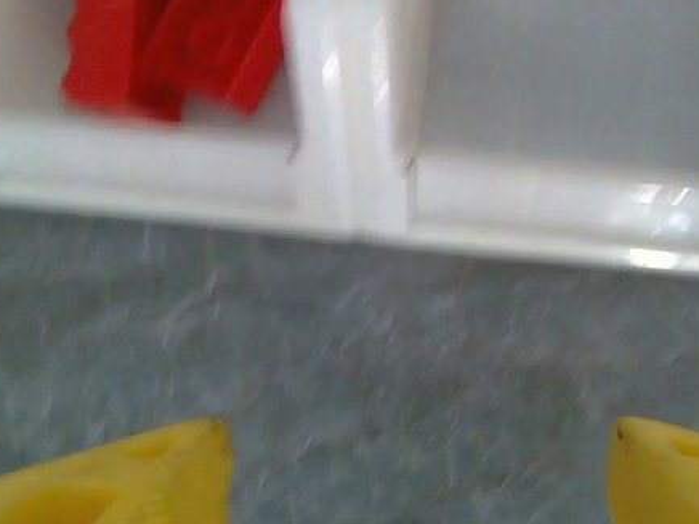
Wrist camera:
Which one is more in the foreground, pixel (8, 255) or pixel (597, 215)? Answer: Pixel (597, 215).
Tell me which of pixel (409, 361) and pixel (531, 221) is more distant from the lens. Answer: Pixel (409, 361).
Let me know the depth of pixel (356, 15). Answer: 0.120 metres.
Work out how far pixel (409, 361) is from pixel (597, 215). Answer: 0.075 metres.
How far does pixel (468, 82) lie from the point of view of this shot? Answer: 0.192 metres.
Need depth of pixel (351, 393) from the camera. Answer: 0.195 metres.
